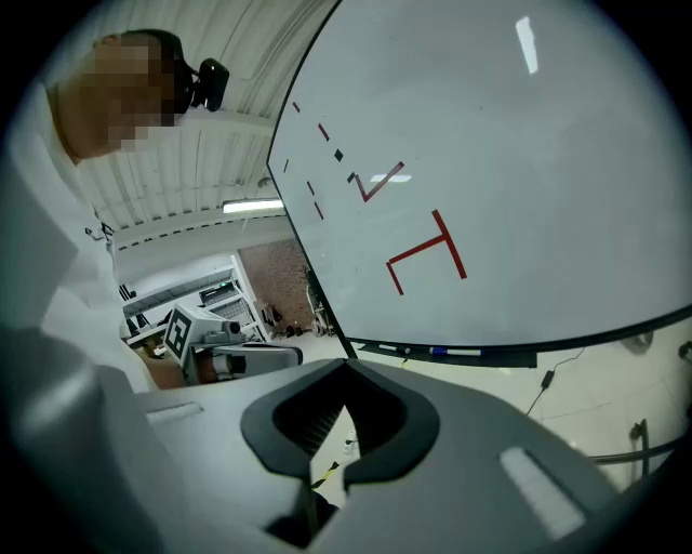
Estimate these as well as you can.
How much farther than pixel (309, 139) is pixel (197, 268) from the camera (cm)? No need to be exact.
The offset in depth of pixel (197, 268) relative to pixel (309, 139) is 274 centimetres.
How much farther than pixel (315, 265) is pixel (306, 307) from the camera (cm)? No need to be exact.
The offset in depth of pixel (306, 307) relative to pixel (315, 265) is 348 centimetres.
How much farther than pixel (268, 269) is pixel (252, 295) from the camera (cm)? No need to be exact.
The offset in depth of pixel (252, 295) relative to pixel (268, 269) is 95 centimetres.
